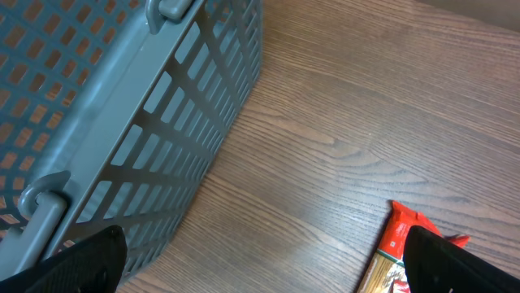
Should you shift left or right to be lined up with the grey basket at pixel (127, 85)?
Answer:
That's left.
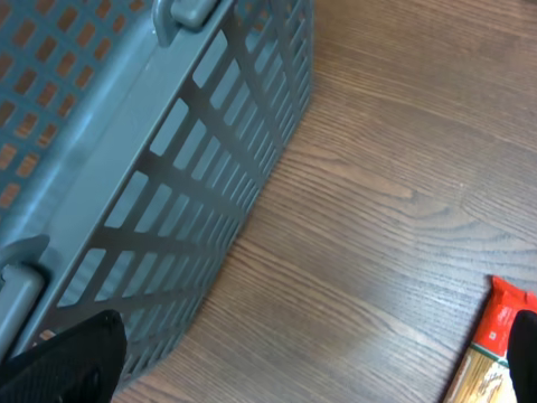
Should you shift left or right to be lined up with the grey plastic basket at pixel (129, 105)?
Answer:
That's left.
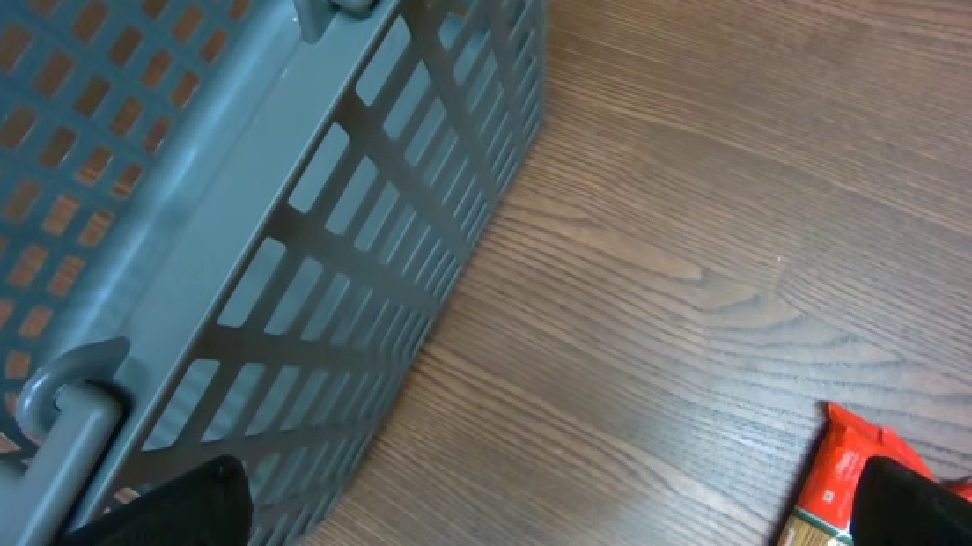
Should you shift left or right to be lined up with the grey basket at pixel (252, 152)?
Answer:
That's left.
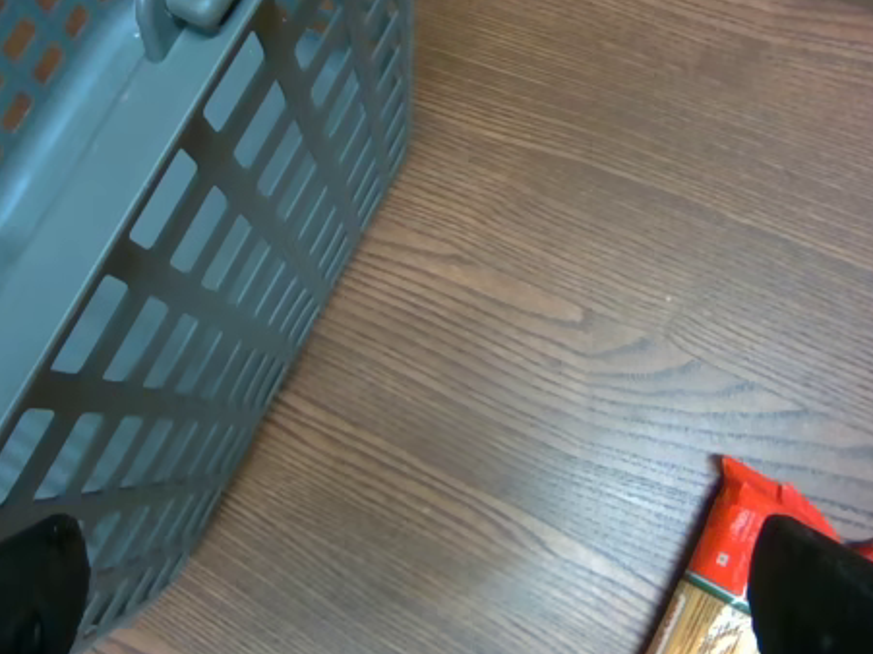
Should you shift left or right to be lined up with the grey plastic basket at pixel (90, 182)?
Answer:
That's left.
